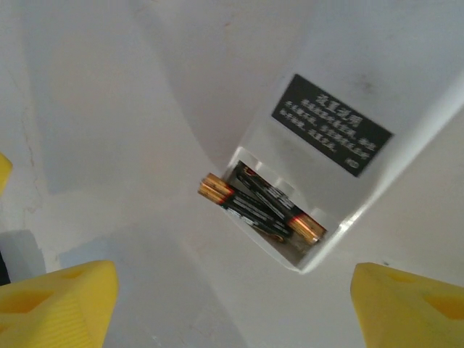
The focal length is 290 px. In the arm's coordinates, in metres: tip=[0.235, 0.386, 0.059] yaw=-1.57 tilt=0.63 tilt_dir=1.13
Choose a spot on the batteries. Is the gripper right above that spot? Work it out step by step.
Batteries: pixel (261, 206)
Going straight down, the gripper lands at: (271, 244)
Error right in the picture ≈ -0.005 m
Error up in the picture ≈ 0.016 m
Picture right, in the arm's axes = (cos(yaw), sin(yaw)) = (cos(-1.57), sin(-1.57)) = (0.001, -1.000)
Picture up, in the arm's axes = (-sin(yaw), cos(yaw)) = (1.000, 0.001)
Move = error right × picture right + error up × picture up = -0.005 × (0.001, -1.000) + 0.016 × (1.000, 0.001) = (0.016, 0.005) m
Goal = tip + move = (0.235, 0.386) + (0.016, 0.005) = (0.251, 0.391) m
Length of the move = √(0.016² + 0.005²) = 0.017 m
Lined up (within 0.02 m)? 0.017 < 0.02, so yes
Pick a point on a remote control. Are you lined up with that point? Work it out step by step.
Remote control: pixel (377, 65)
Going straight down, the gripper lands at: (271, 244)
Error right in the picture ≈ 0.032 m
Error up in the picture ≈ 0.067 m
Picture right, in the arm's axes = (cos(yaw), sin(yaw)) = (cos(-1.57), sin(-1.57)) = (0.001, -1.000)
Picture up, in the arm's axes = (-sin(yaw), cos(yaw)) = (1.000, 0.001)
Move = error right × picture right + error up × picture up = 0.032 × (0.001, -1.000) + 0.067 × (1.000, 0.001) = (0.067, -0.032) m
Goal = tip + move = (0.235, 0.386) + (0.067, -0.032) = (0.302, 0.354) m
Length of the move = √(0.067² + (-0.032)²) = 0.074 m
Lined up (within 0.02 m)? 0.074 ≥ 0.02, so no
